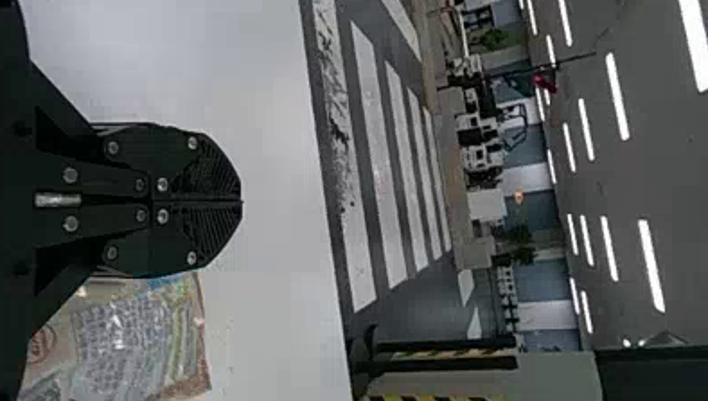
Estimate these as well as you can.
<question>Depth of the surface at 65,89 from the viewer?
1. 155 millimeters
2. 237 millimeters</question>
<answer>2</answer>
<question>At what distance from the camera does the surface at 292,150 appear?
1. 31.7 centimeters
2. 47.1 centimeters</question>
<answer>2</answer>
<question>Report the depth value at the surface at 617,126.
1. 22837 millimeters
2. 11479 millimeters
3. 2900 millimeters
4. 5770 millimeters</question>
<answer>4</answer>
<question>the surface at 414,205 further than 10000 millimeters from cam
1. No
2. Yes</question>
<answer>1</answer>
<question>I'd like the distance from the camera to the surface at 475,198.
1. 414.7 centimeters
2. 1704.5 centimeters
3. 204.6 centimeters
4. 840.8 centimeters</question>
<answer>4</answer>
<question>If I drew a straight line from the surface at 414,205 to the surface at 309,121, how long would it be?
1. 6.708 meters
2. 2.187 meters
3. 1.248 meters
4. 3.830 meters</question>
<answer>4</answer>
